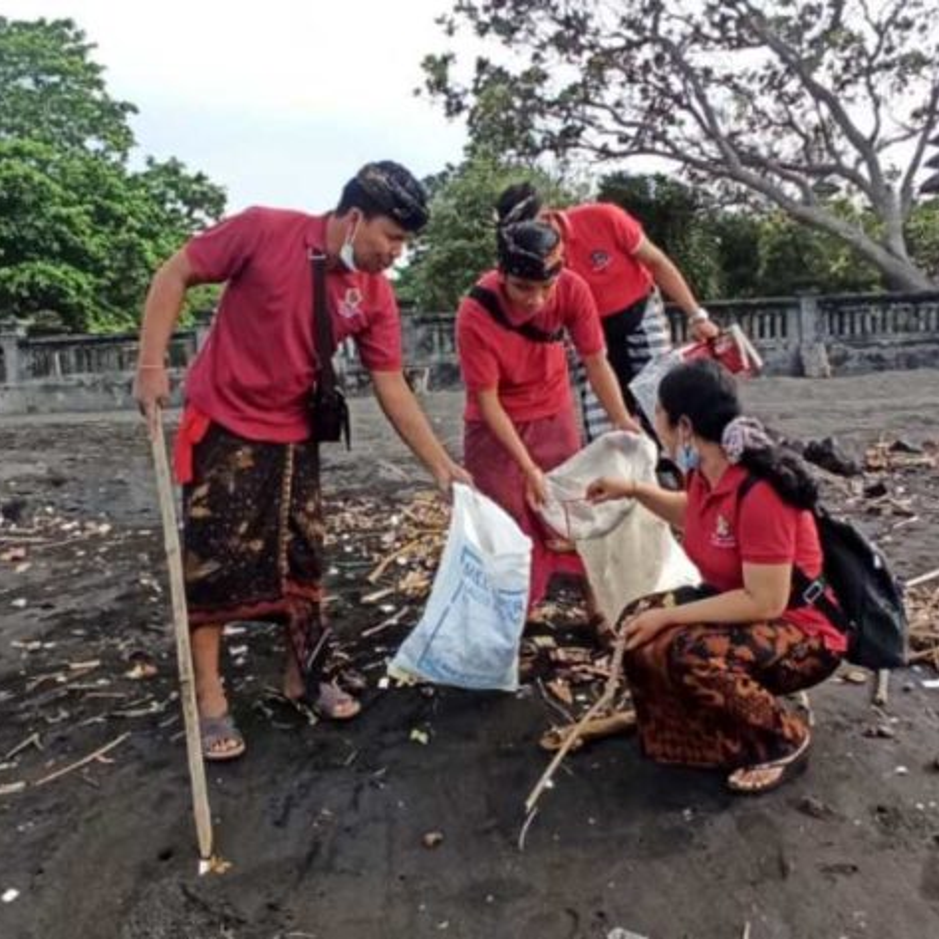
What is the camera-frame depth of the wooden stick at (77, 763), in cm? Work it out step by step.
Edges: (34, 787), (130, 736)
Physical span across the line of sight ~ 32.6 cm
Span in pixels = sqrt((130 - 34)**2 + (787 - 736)**2) = 109 px
Focal length ~ 1020 px
Distance from the camera = focal length * physical span / span in pixels = 1020 * 32.6 / 109 = 305.1 cm
